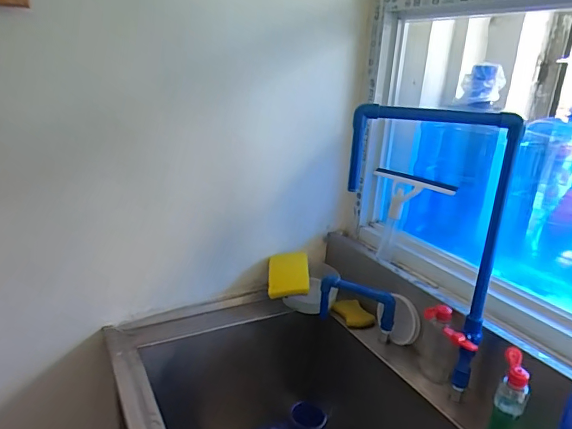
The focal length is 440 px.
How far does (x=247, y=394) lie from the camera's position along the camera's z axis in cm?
113.9

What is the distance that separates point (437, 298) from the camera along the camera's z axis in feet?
2.867

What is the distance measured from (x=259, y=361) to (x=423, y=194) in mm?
641

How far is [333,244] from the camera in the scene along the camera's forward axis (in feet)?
3.953

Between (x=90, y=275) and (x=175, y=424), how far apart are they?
1.395 feet

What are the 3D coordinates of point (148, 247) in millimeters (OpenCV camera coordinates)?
(-308, 75, 980)

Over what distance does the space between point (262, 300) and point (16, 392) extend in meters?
0.549

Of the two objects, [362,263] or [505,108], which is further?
[505,108]

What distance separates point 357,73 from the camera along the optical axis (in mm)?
1126

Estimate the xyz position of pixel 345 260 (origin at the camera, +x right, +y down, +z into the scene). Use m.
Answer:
(0.153, 0.118, 1.120)

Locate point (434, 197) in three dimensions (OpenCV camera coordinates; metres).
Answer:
(0.433, -0.050, 1.271)

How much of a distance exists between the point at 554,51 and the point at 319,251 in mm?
819

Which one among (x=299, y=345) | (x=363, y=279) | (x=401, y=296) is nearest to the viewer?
(x=401, y=296)

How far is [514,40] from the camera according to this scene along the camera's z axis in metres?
1.136

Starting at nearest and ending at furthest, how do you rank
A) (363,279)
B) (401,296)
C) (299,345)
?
(401,296)
(363,279)
(299,345)

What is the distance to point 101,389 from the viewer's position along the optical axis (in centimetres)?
97.4

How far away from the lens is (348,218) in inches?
50.86

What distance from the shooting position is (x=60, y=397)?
3.062ft

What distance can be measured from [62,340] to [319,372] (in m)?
0.645

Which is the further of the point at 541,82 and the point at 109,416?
the point at 541,82

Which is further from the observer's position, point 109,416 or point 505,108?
point 505,108

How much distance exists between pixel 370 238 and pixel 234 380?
20.94 inches

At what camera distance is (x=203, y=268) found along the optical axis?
109.3 centimetres
